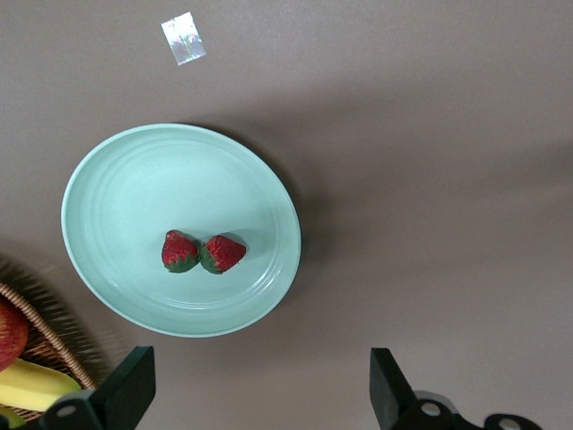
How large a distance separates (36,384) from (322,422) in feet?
0.997

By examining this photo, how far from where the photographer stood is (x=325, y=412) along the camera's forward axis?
41.7cm

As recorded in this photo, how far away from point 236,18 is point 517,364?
431 mm

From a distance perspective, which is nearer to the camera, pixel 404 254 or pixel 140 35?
pixel 140 35

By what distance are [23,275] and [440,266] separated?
398 mm

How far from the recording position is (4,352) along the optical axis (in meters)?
0.314

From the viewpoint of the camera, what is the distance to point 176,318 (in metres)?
0.345

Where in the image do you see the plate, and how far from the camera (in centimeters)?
[133, 189], 30.9 centimeters

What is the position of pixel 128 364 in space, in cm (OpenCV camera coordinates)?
(-5.7, 5.4, 13.1)

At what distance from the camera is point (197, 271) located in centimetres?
33.8

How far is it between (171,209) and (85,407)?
0.224m

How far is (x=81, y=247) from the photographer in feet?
1.027

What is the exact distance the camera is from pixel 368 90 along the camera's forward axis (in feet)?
0.918

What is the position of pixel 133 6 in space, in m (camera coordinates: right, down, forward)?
(-0.109, -0.149, 0.260)

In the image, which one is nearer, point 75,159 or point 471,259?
point 75,159

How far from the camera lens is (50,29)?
0.266 meters

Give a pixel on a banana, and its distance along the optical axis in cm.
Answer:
[24, 387], 34.4 cm

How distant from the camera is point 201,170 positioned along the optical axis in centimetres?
30.2

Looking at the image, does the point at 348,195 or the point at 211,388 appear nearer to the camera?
the point at 348,195
